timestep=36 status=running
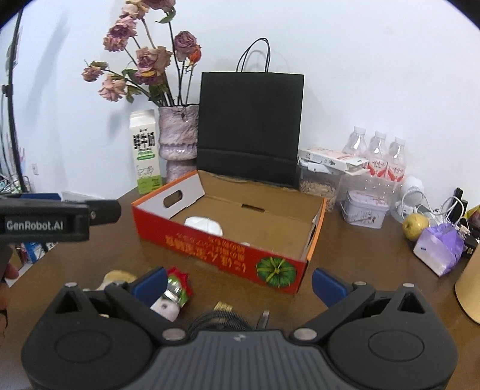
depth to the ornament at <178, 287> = 28 centimeters
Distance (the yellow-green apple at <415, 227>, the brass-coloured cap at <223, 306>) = 46 centimeters
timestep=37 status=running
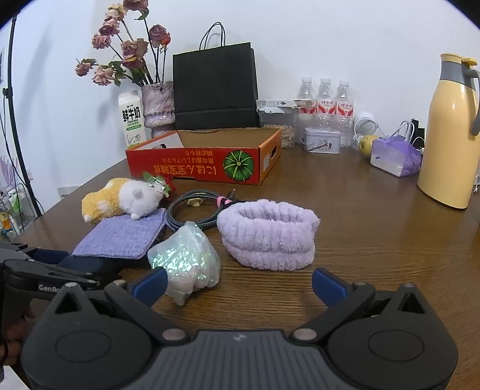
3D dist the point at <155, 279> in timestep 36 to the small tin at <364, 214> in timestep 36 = 51 centimeters
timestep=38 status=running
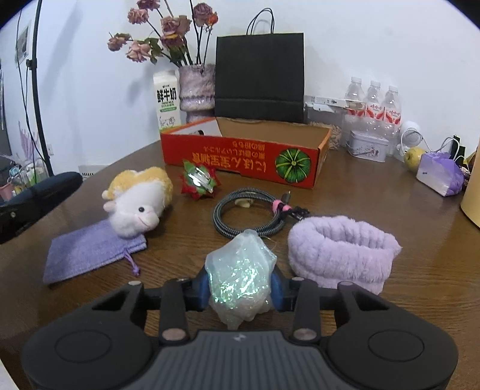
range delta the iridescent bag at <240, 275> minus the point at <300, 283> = 2 centimeters
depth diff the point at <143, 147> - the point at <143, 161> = 12 centimeters
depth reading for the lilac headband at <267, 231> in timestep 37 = 20 centimeters
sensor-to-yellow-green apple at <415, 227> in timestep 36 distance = 41 centimeters
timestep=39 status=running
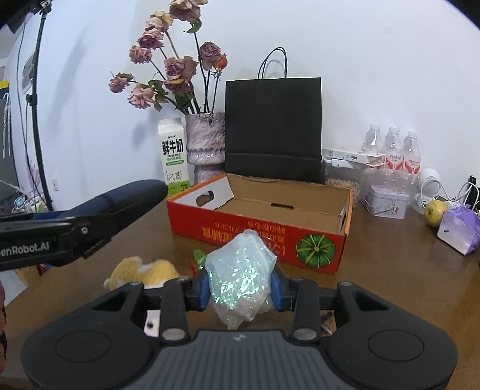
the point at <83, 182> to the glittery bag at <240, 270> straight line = 129 centimeters
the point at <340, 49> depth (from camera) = 46 centimeters
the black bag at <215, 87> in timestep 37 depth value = 57 centimeters
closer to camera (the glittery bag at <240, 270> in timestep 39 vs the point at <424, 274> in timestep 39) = The glittery bag at <240, 270> in timestep 39
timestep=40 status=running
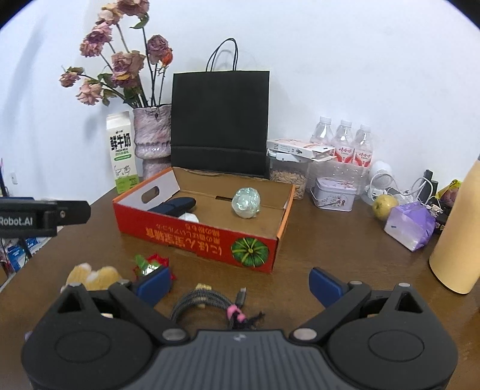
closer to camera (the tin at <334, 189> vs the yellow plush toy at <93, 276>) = The yellow plush toy
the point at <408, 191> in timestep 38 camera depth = 36 centimeters
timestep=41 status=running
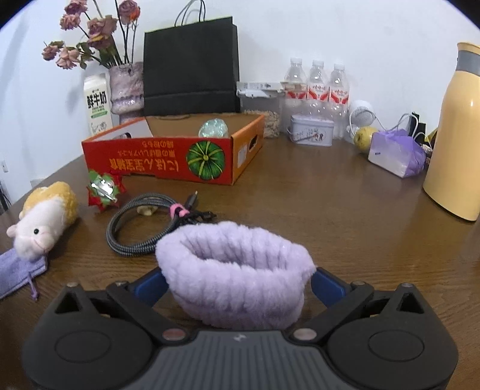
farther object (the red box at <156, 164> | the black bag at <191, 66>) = The black bag
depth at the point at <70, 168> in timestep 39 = 102 centimeters
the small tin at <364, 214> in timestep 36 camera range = 48 centimeters
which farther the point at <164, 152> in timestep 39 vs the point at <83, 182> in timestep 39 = The point at <83, 182> in timestep 39
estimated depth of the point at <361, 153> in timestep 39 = 45 centimeters
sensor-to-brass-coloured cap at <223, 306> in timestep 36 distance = 29 centimeters
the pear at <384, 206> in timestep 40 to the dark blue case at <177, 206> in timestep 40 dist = 49 centimeters
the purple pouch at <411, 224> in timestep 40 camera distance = 39 centimeters
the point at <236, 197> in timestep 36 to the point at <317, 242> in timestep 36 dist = 23 centimeters
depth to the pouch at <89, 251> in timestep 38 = 22 centimeters
